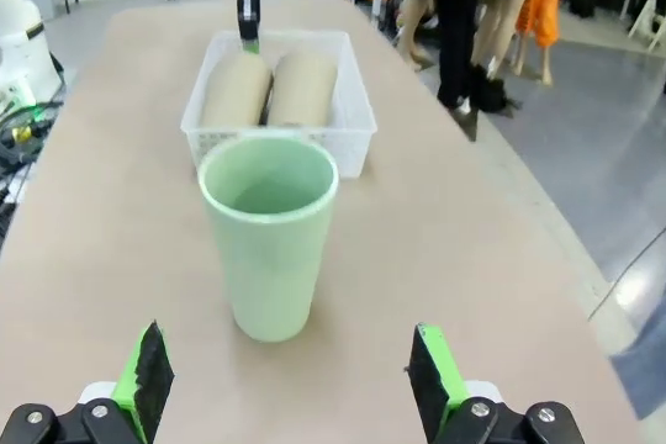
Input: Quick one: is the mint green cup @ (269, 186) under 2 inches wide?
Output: no
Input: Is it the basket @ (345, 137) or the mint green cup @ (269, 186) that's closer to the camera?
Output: the mint green cup
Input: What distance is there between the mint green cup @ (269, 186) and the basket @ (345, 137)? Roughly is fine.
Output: roughly 17 centimeters
